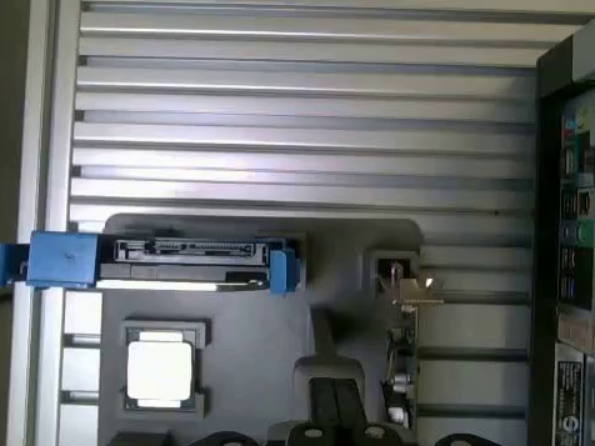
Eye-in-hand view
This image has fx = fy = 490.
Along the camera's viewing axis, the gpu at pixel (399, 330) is 29.2 centimetres out.
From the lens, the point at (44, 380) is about 34.8 centimetres away.
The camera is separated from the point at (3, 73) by 117.5 centimetres.
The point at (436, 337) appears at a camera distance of 34.6 centimetres.
